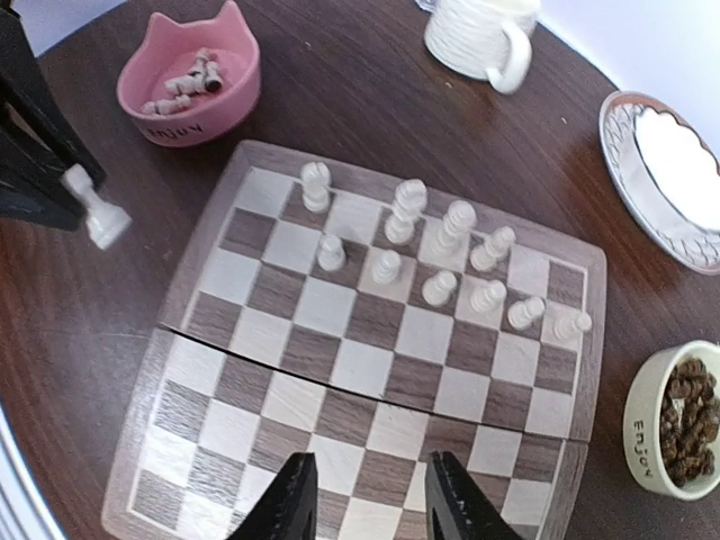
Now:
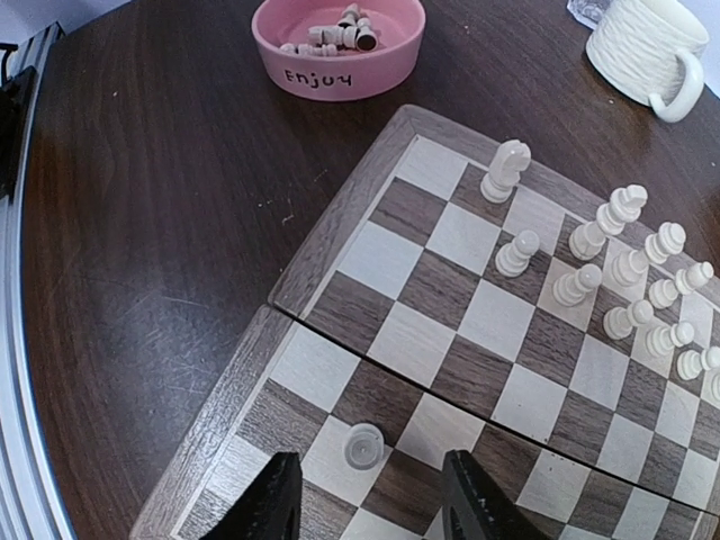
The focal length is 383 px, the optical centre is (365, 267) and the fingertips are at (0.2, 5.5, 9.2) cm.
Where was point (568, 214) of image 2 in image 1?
[385, 206]
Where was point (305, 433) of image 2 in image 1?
[198, 414]
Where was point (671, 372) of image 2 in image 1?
[502, 324]
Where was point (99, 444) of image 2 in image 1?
[68, 458]
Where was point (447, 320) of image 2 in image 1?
[283, 313]
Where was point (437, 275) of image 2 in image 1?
[272, 280]
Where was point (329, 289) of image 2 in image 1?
[195, 306]
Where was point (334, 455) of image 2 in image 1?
[220, 427]
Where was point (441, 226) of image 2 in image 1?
[273, 241]
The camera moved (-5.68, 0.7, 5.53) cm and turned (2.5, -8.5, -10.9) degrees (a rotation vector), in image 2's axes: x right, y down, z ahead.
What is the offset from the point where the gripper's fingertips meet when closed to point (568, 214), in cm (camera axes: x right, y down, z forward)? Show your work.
Same point in image 1: (385, 206)
Lens distortion: too large to triangulate
Estimated depth ~ 18.9 cm
Right of the camera ~ 11.2 cm
Down from the camera ~ -2.9 cm
Offset = (right, down, depth) - fingertips = (11.2, -2.9, 18.9) - (0.2, 5.5, 9.2) = (11.0, -8.4, 9.7) cm
Between the fingers? no
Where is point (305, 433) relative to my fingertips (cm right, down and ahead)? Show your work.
Same point in image 1: (198, 414)
Lens distortion: too large to triangulate
Estimated depth ~ 14.8 cm
Right of the camera ~ -2.5 cm
Down from the camera ~ 7.0 cm
Offset = (right, down, depth) - fingertips = (-2.5, 7.0, 14.8) - (0.2, 5.5, 9.2) = (-2.7, 1.5, 5.6) cm
Between the fingers? no
